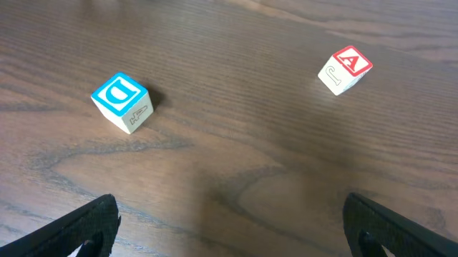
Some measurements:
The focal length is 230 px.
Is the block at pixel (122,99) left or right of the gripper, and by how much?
The left/right displacement of the block at pixel (122,99) relative to the tool tip is 3.0 inches left.
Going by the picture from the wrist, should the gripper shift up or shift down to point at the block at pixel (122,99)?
For the jaws to point directly at the block at pixel (122,99), the camera frame direction is up.
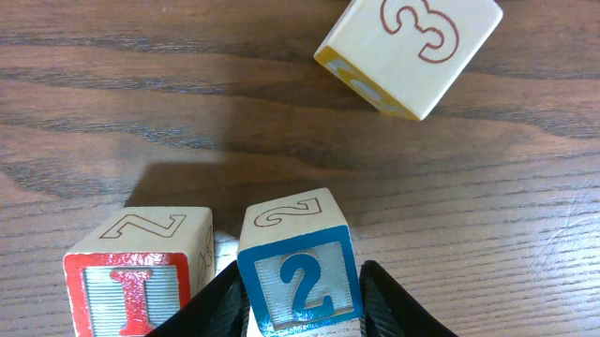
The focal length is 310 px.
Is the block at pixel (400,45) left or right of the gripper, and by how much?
The left/right displacement of the block at pixel (400,45) relative to the tool tip is 0.9 inches right.
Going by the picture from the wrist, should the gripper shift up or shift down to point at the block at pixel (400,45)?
For the jaws to point directly at the block at pixel (400,45), the camera frame direction is up.
